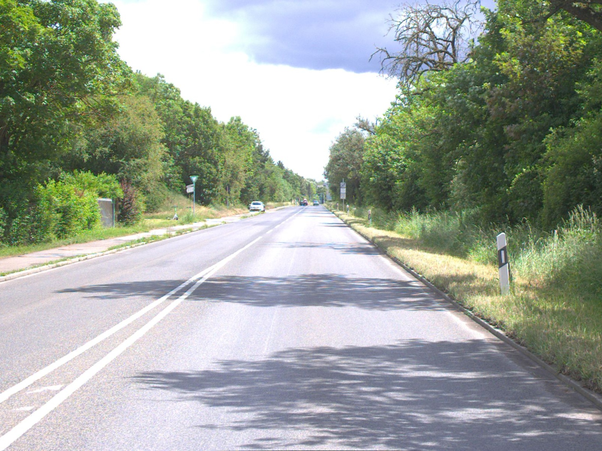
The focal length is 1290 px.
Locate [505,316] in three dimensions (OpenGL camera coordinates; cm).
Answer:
(245, -109, -1542)

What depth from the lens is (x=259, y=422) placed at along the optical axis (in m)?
9.06

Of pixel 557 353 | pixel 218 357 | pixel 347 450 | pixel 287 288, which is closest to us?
pixel 347 450

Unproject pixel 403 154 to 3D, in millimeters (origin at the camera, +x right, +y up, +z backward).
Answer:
(5936, 4101, -74482)

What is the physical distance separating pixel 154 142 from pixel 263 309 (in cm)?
5458

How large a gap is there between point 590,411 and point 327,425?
2.07 meters

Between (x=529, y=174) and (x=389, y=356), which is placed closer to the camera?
(x=389, y=356)

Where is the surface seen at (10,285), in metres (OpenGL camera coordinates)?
(-5.78, -1.18, -25.77)

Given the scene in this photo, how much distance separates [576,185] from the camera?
29.6m

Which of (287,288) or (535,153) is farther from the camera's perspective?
(535,153)

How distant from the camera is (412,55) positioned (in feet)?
143

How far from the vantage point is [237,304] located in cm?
1921

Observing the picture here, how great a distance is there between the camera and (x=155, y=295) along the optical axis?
20866 millimetres

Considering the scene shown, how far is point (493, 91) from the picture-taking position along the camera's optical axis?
38568 mm

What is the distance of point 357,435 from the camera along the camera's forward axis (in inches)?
336

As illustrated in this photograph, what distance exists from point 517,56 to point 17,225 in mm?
18078

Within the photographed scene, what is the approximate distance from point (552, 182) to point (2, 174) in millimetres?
20837

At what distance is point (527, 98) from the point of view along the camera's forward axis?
117 feet

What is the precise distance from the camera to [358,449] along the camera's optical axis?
813 cm

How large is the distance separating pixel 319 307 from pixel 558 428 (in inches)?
387

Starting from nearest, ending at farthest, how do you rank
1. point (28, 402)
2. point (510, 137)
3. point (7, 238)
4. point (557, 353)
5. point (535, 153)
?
point (28, 402)
point (557, 353)
point (535, 153)
point (510, 137)
point (7, 238)

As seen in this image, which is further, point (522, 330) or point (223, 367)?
point (522, 330)

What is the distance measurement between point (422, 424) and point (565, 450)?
4.14 feet
